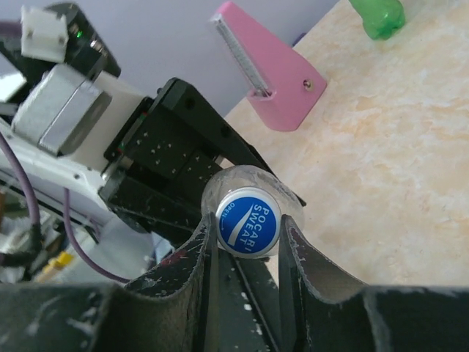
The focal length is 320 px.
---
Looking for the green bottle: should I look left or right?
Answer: Right.
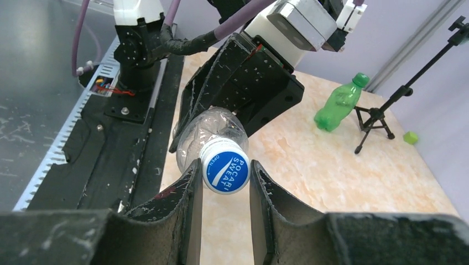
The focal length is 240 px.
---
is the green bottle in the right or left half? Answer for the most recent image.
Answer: Right.
